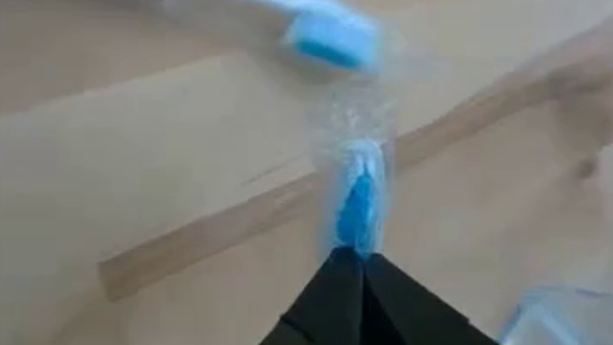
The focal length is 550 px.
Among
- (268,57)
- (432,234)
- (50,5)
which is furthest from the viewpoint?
(432,234)

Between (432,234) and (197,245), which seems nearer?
(197,245)

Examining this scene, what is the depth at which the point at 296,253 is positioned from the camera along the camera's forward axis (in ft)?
0.58

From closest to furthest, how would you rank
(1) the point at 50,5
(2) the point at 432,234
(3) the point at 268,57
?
(1) the point at 50,5
(3) the point at 268,57
(2) the point at 432,234

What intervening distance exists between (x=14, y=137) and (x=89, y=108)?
2.0 cm

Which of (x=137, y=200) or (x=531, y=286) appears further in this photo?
(x=531, y=286)

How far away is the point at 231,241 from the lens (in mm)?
167

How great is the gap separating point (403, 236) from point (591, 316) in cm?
12.1

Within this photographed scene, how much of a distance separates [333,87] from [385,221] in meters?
0.05

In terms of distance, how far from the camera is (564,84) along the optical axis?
0.822 feet

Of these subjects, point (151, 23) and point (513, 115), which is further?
point (513, 115)

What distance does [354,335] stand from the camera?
7.2 cm

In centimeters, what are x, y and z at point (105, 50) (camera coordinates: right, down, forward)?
(-5.5, -3.3, 15.0)

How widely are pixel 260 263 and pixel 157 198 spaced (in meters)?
0.04

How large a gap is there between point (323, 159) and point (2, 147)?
9.4 cm

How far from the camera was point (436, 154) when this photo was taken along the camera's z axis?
21.0cm

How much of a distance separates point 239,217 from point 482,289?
109 mm

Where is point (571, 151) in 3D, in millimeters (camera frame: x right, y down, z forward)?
(121, -10, 251)

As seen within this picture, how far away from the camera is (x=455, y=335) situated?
7.1 centimetres

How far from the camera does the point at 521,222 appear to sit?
0.23 meters

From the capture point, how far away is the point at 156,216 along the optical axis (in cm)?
15.6

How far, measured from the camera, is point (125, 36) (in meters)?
0.15

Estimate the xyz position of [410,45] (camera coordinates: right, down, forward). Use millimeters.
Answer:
(38, -47, 205)
